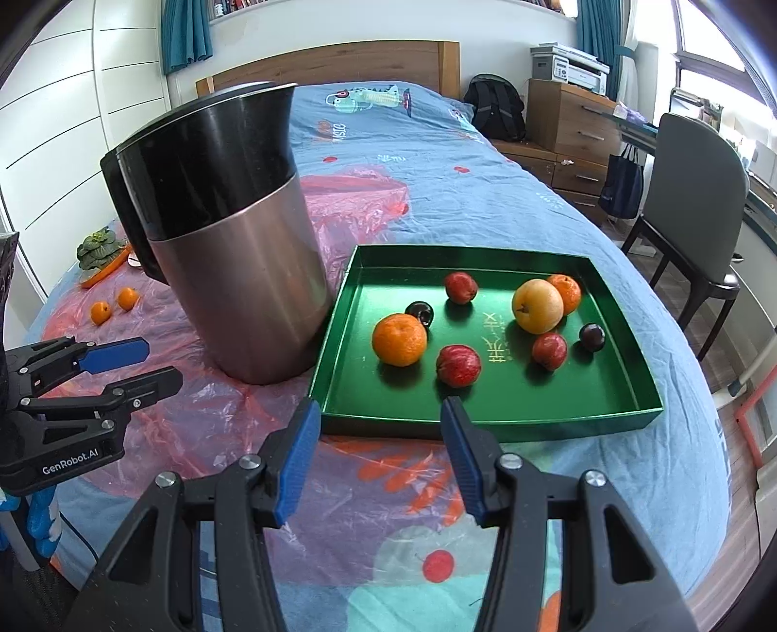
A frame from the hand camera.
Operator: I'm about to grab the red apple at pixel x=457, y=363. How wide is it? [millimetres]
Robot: Around 35 millimetres
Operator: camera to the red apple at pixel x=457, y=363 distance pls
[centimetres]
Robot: Around 22.1 centimetres
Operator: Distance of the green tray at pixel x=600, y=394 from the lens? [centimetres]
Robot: Around 21.4 centimetres
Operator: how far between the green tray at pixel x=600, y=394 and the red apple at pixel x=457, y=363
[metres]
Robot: Around 0.148 metres
